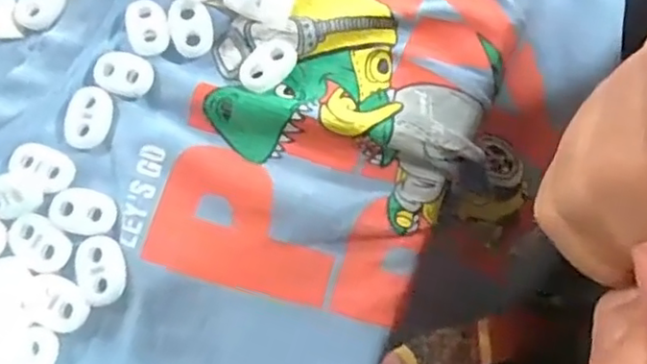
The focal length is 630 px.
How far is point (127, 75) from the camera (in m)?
0.227
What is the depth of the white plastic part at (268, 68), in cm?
22.8
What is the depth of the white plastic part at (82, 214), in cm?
21.4
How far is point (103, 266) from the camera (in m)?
0.206
